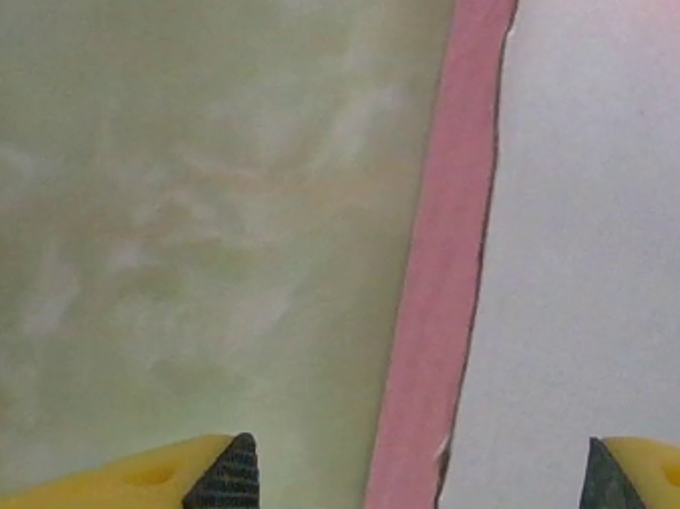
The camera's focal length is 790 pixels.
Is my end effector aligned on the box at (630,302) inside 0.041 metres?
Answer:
No.
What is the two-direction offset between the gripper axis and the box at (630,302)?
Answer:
0.056 metres right, then 0.059 metres down.
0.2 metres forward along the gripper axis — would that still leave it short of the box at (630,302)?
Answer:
No.
